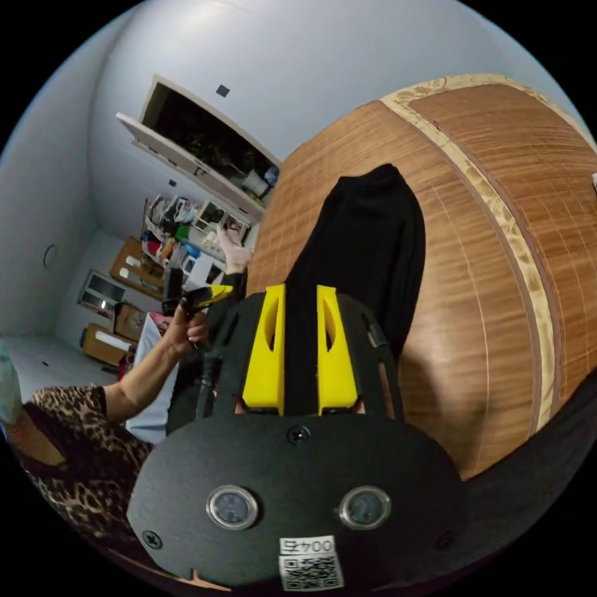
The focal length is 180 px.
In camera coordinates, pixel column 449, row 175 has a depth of 28 centimetres.
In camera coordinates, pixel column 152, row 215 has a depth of 215 centimetres.
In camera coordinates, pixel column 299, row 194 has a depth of 74 centimetres.
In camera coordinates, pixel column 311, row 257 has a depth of 47 centimetres.
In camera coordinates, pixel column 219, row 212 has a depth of 244 centimetres.
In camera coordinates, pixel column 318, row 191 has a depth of 64 centimetres.
